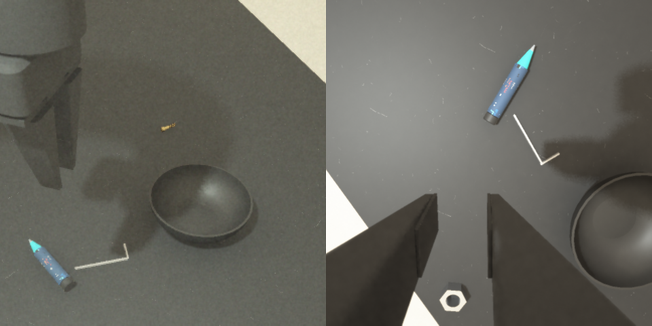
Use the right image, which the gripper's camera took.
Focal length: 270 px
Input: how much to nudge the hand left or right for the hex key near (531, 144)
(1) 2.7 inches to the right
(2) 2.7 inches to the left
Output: 1
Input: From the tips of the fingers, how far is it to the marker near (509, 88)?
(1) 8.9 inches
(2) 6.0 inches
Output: 1
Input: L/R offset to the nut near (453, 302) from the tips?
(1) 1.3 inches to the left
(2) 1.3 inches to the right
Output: 1
